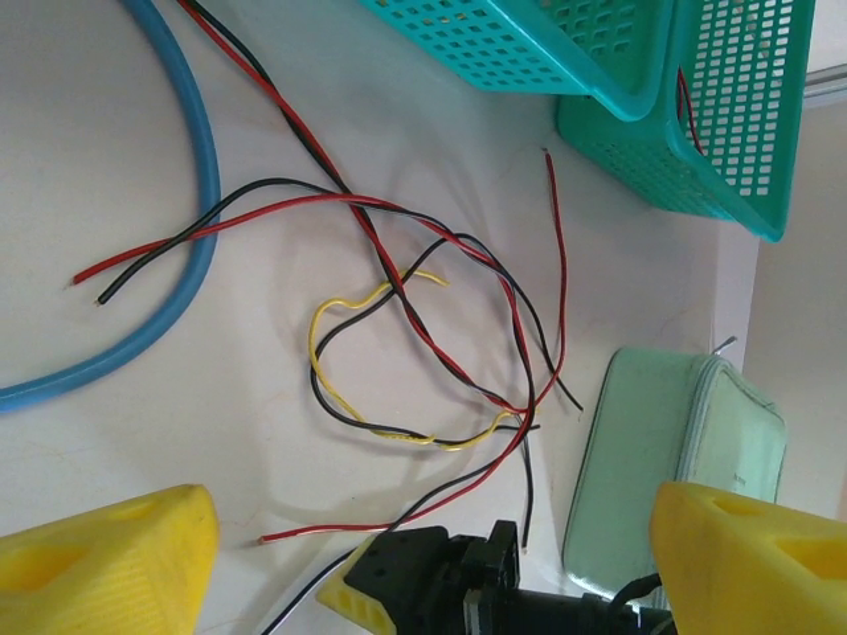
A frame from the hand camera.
If I wanted my jaws lined up with the green pouch located at (x=674, y=449), how far would I slide sideways? I need it in millimeters. A rough figure will do. Tell me briefly.
From here, 195 mm to the right.
How much left-right adjustment before the fingers are lined up with the blue tube located at (x=207, y=175)? I need it in millimeters. A rough figure will do. Tell me briefly.
Should be 99 mm to the left.
What forward advance puts the fingertips level with the blue tube located at (x=207, y=175)? I need it in millimeters. A rough figure will do. Answer in a sentence.
I'd say 164 mm.
